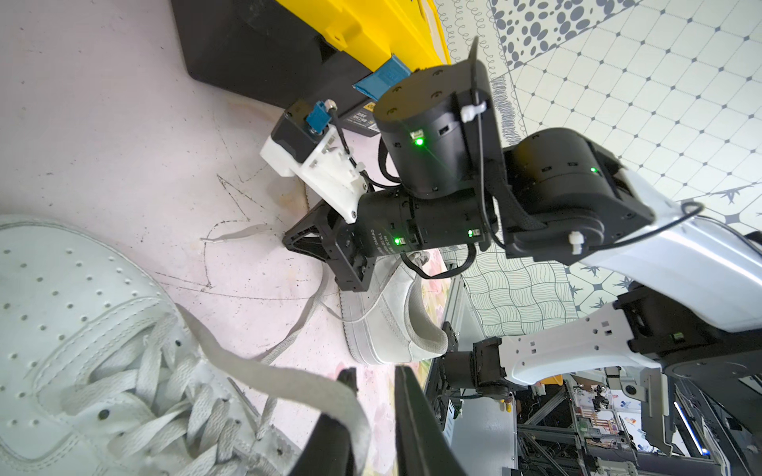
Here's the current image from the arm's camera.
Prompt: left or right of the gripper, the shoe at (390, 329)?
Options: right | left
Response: right

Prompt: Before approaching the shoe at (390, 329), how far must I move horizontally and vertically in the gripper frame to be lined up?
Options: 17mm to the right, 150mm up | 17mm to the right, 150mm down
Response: 17mm to the right, 150mm down

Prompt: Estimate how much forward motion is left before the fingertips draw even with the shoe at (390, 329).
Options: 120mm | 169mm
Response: 169mm

